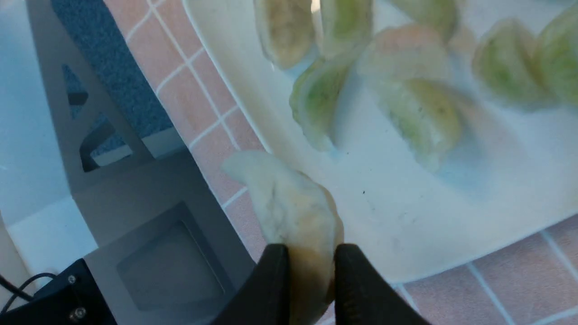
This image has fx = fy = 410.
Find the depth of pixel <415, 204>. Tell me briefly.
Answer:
About 21.9cm.
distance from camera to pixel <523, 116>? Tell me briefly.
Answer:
It's about 20.0cm away.
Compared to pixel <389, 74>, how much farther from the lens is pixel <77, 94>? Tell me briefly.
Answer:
It's 20.1cm farther away.
